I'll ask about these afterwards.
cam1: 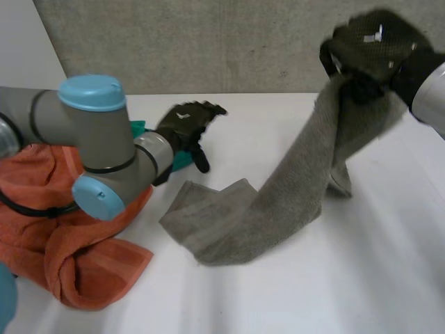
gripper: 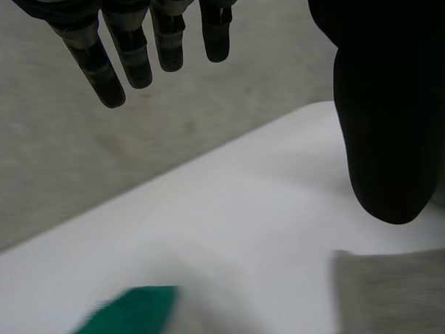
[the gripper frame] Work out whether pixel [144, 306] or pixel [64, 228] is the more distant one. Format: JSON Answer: {"answer": "pixel [64, 228]"}
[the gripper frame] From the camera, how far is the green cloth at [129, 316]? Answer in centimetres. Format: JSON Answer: {"answer_cm": 21.4}
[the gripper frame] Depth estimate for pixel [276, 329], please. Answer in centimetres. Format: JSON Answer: {"answer_cm": 18.5}
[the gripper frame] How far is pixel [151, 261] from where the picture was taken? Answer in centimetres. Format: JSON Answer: {"answer_cm": 30.4}
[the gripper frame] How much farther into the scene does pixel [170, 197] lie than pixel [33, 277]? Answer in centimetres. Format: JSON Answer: {"answer_cm": 12.0}
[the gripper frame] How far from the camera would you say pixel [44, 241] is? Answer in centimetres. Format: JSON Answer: {"answer_cm": 43.8}
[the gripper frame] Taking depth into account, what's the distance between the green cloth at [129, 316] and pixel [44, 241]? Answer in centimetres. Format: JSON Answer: {"answer_cm": 30.3}
